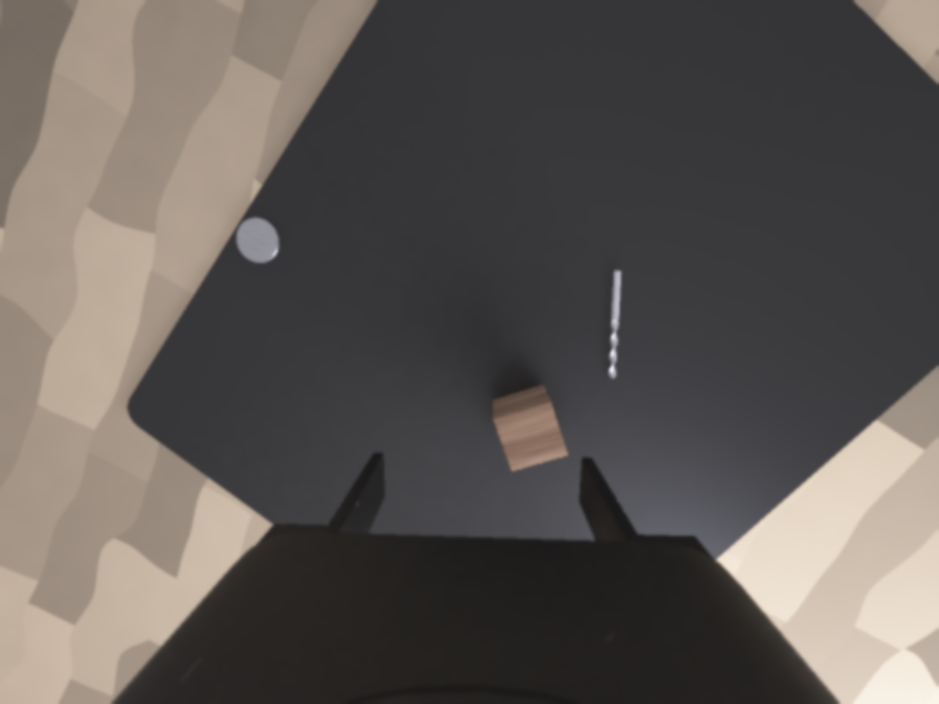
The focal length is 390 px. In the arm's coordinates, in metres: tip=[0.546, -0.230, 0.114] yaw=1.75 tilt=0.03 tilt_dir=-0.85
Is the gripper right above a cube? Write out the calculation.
Cube: at (528, 429)
Going straight down, the gripper lands at: (486, 401)
Gap right in the image: about 0.020 m
Gap up in the image: about -0.004 m
Image right, in the arm's axes = (cos(yaw), sin(yaw)) = (cos(1.75), sin(1.75)) = (-0.178, 0.984)
Image up, in the arm's axes = (-sin(yaw), cos(yaw)) = (-0.984, -0.178)
Move = gap right * image right + gap up * image up = 0.020 * (-0.178, 0.984) + (-0.004) * (-0.984, -0.178) = (0.000, 0.020) m
New position = tip + move = (0.546, -0.230) + (0.000, 0.020) = (0.546, -0.210) m
Length of the move = sqrt(0.000^2 + 0.020^2) = 0.02000 m
Lined up (within 0.02 m)? 0.02000 >= 0.02, so no
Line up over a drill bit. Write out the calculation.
Drill bit: at (615, 320)
Going straight down, the gripper lands at: (486, 401)
Gap right in the image: about 0.062 m
Gap up in the image: about 0.045 m
Image right, in the arm's axes = (cos(yaw), sin(yaw)) = (cos(1.75), sin(1.75)) = (-0.178, 0.984)
Image up, in the arm's axes = (-sin(yaw), cos(yaw)) = (-0.984, -0.178)
Move = gap right * image right + gap up * image up = 0.062 * (-0.178, 0.984) + 0.045 * (-0.984, -0.178) = (-0.055, 0.053) m
New position = tip + move = (0.546, -0.230) + (-0.055, 0.053) = (0.491, -0.177) m
Length of the move = sqrt((-0.055)^2 + 0.053^2) = 0.076 m
Lined up to begin with (within 0.02 m)? 0.076 >= 0.02, so no
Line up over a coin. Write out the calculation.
Coin: at (258, 239)
Going straight down, the gripper lands at: (486, 401)
Gap right in the image: about -0.115 m
Gap up in the image: about 0.082 m
Image right, in the arm's axes = (cos(yaw), sin(yaw)) = (cos(1.75), sin(1.75)) = (-0.178, 0.984)
Image up, in the arm's axes = (-sin(yaw), cos(yaw)) = (-0.984, -0.178)
Move = gap right * image right + gap up * image up = -0.115 * (-0.178, 0.984) + 0.082 * (-0.984, -0.178) = (-0.060, -0.128) m
New position = tip + move = (0.546, -0.230) + (-0.060, -0.128) = (0.486, -0.358) m
Length of the move = sqrt((-0.060)^2 + (-0.128)^2) = 0.141 m
Lined up to begin with (within 0.02 m)? 0.141 >= 0.02, so no
